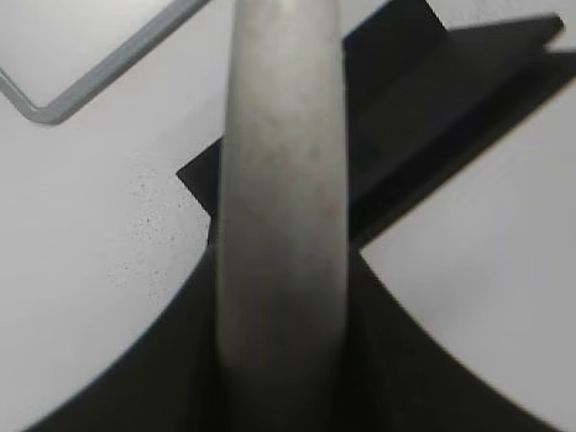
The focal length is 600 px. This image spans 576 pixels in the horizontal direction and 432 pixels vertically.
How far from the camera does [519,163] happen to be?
33.1 cm

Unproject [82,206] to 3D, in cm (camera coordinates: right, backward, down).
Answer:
(-10.9, -32.2, -0.5)

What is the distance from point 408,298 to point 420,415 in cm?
28.7

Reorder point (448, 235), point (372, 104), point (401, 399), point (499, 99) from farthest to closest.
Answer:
point (448, 235) > point (372, 104) > point (499, 99) > point (401, 399)

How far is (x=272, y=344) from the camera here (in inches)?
3.24

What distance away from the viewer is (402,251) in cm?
34.1

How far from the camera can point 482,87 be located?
19.6 centimetres

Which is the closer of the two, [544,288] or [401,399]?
[401,399]

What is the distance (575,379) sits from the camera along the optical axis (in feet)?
1.21

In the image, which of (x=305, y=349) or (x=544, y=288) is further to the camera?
(x=544, y=288)

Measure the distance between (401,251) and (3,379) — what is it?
0.23m

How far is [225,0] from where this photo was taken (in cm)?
29.8

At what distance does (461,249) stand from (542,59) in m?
0.17

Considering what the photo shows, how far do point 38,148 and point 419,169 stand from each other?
0.680 ft

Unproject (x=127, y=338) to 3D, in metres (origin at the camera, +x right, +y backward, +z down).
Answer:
(-0.089, -0.345, 0.068)

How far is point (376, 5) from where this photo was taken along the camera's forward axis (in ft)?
0.99

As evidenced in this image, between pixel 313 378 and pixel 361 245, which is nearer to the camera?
pixel 313 378

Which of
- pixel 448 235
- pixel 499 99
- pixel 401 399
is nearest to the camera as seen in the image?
pixel 401 399

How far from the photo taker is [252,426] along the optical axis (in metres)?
0.08

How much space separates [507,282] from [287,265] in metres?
0.30

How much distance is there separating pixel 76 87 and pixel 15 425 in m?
0.20

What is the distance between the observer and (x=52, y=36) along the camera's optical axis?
0.29m

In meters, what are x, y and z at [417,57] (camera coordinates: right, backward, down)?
(0.066, -0.305, -0.081)
